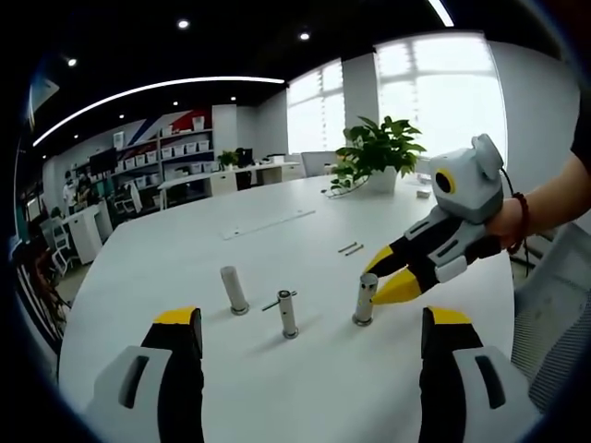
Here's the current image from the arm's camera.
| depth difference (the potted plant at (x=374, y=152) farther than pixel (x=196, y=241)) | 32 cm |
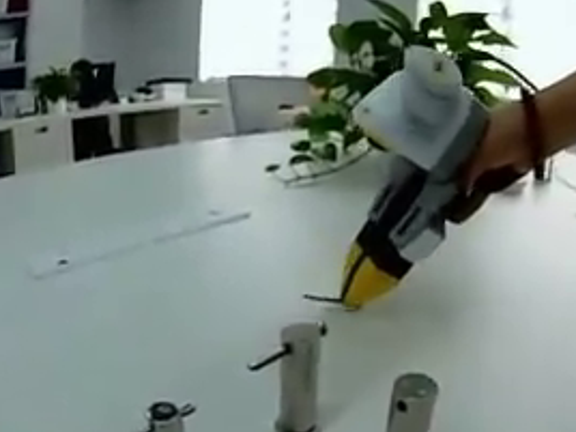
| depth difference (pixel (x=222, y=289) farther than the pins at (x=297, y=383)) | 19 cm |
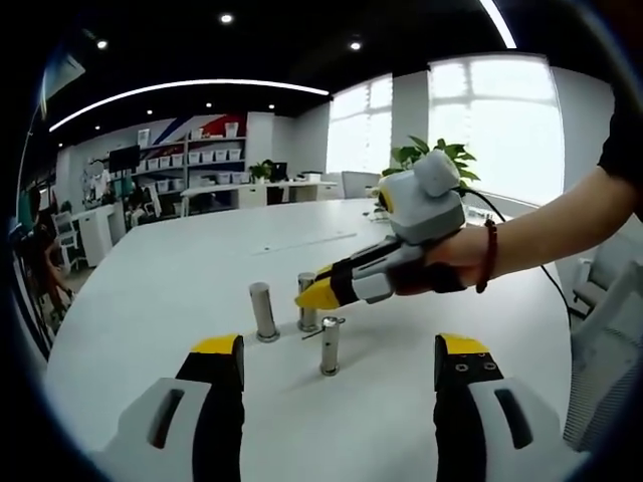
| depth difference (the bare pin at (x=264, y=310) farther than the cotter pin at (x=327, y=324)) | 4 cm |
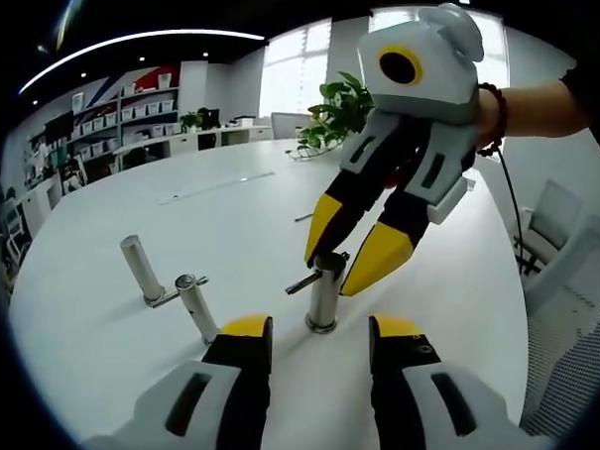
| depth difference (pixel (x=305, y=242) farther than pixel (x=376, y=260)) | 16 cm |
